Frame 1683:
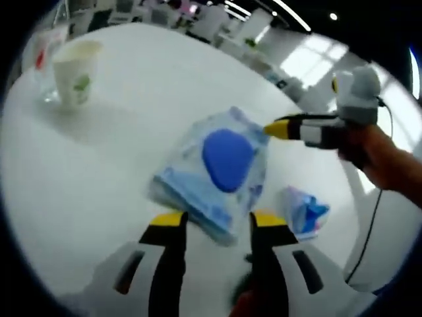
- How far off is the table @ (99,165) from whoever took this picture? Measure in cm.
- 10.1 centimeters
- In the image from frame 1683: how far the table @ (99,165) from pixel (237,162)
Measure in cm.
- 16.7 centimeters
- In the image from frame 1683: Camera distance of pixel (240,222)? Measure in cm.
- 15.0 centimeters
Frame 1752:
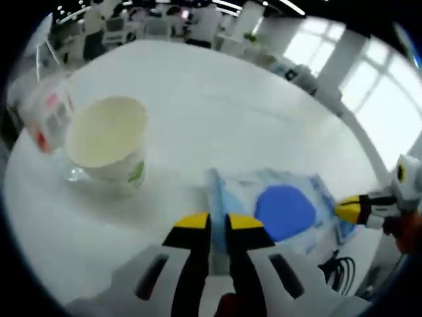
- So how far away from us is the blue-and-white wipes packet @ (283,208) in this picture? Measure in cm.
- 15.0 centimeters
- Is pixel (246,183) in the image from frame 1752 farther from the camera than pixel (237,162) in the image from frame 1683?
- no
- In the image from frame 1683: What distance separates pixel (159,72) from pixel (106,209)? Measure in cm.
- 26.3 centimeters
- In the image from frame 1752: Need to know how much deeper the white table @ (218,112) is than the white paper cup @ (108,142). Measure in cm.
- 18.4 centimeters
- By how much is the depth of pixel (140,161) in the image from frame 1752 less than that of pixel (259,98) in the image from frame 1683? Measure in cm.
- 34.4 centimeters
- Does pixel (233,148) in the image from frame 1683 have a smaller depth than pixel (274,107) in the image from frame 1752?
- yes
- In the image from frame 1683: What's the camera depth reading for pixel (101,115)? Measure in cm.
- 12.6 centimeters
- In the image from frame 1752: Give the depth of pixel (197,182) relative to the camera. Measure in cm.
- 16.2 centimeters
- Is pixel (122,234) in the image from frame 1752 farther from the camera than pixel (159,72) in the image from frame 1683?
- no
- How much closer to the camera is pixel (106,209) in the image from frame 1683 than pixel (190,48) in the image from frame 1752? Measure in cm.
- 47.1 centimeters
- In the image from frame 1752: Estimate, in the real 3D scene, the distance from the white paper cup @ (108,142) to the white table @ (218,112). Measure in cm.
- 21.2 centimeters
